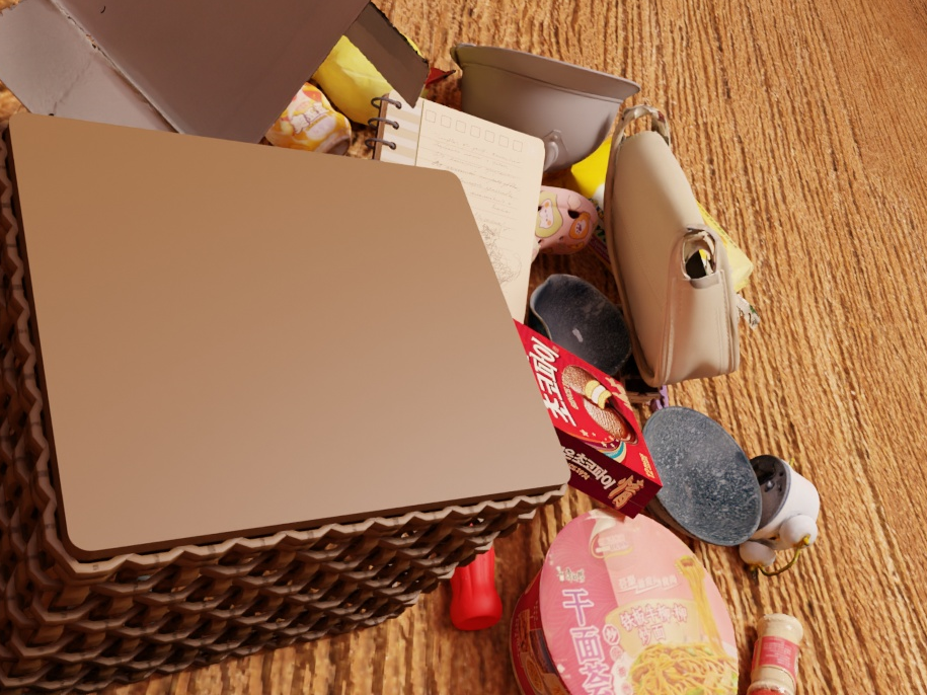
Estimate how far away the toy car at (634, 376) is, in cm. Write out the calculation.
Endpoints: (625, 361), (658, 408)
True size ≈ 5.7 cm
Size in the image = √((658 - 625)² + (408 - 361)²) = 57 px
Focal length ≈ 930 px
Depth = focal length · true size / size in the image = 930 · 5.7 / 57 = 93.0 cm
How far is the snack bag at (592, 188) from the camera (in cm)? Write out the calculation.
Endpoints: (574, 165), (741, 290)
True size ≈ 23.2 cm
Size in the image = √((741 - 574)² + (290 - 165)²) = 209 px
Depth = focal length · true size / size in the image = 930 · 23.2 / 209 = 103.2 cm
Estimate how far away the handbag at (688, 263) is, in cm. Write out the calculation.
Endpoints: (636, 104), (706, 377)
True size ≈ 26.2 cm
Size in the image = √((706 - 636)² + (377 - 104)²) = 282 px
Depth = focal length · true size / size in the image = 930 · 26.2 / 282 = 86.4 cm
